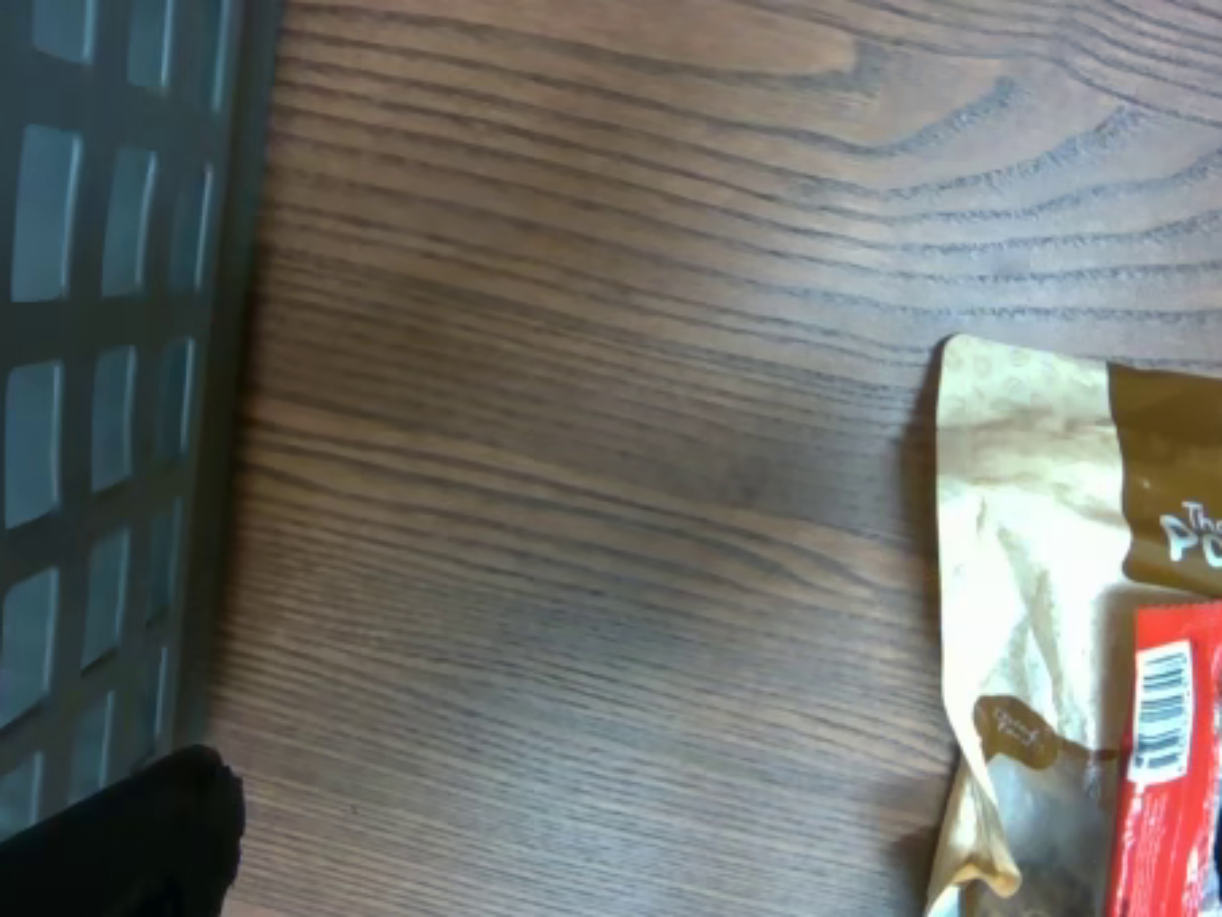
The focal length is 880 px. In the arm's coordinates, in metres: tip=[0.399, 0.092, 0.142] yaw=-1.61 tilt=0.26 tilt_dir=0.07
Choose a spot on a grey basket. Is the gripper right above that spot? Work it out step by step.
Grey basket: at (55, 117)
Spot straight below the gripper: (721, 503)
Error right in the image: about -0.103 m
Error up in the image: about 0.081 m
Image right, in the arm's axes = (cos(yaw), sin(yaw)) = (cos(-1.61), sin(-1.61)) = (-0.039, -0.999)
Image up, in the arm's axes = (-sin(yaw), cos(yaw)) = (0.999, -0.039)
Move = error right * image right + error up * image up = -0.103 * (-0.039, -0.999) + 0.081 * (0.999, -0.039) = (0.085, 0.100) m
Goal = tip + move = (0.399, 0.092) + (0.085, 0.100) = (0.484, 0.192) m
Distance to move = sqrt(0.085^2 + 0.100^2) = 0.131 m
Lined up (within 0.02 m)? 0.131 >= 0.02, so no
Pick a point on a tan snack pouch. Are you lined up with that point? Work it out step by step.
Tan snack pouch: at (1147, 486)
Spot straight below the gripper: (721, 503)
Error right in the image: about 0.106 m
Error up in the image: about 0.012 m
Image right, in the arm's axes = (cos(yaw), sin(yaw)) = (cos(-1.61), sin(-1.61)) = (-0.039, -0.999)
Image up, in the arm's axes = (-sin(yaw), cos(yaw)) = (0.999, -0.039)
Move = error right * image right + error up * image up = 0.106 * (-0.039, -0.999) + 0.012 * (0.999, -0.039) = (0.008, -0.106) m
Goal = tip + move = (0.399, 0.092) + (0.008, -0.106) = (0.407, -0.014) m
Distance to move = sqrt(0.008^2 + (-0.106)^2) = 0.106 m
Lined up (within 0.02 m)? 0.106 >= 0.02, so no
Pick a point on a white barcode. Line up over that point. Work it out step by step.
White barcode: at (1166, 662)
Spot straight below the gripper: (721, 503)
Error right in the image: about 0.102 m
Error up in the image: about -0.024 m
Image right, in the arm's axes = (cos(yaw), sin(yaw)) = (cos(-1.61), sin(-1.61)) = (-0.039, -0.999)
Image up, in the arm's axes = (-sin(yaw), cos(yaw)) = (0.999, -0.039)
Move = error right * image right + error up * image up = 0.102 * (-0.039, -0.999) + (-0.024) * (0.999, -0.039) = (-0.028, -0.101) m
Goal = tip + move = (0.399, 0.092) + (-0.028, -0.101) = (0.371, -0.009) m
Distance to move = sqrt((-0.028)^2 + (-0.101)^2) = 0.105 m
Lined up to begin with (within 0.02 m)? 0.105 >= 0.02, so no
